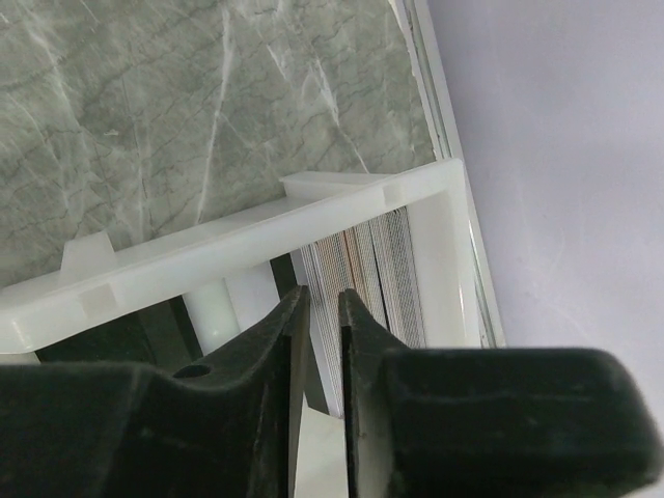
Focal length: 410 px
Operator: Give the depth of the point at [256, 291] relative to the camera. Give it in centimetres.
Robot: Around 18.7 cm.
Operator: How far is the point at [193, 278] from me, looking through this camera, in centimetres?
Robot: Around 10.7 cm.
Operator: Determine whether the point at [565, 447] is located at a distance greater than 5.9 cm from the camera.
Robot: Nope.
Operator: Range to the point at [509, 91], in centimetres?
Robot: Around 25.3 cm.
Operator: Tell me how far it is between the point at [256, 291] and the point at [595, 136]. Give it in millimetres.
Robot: Around 202 mm.
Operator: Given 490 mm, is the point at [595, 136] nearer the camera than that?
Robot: Yep.
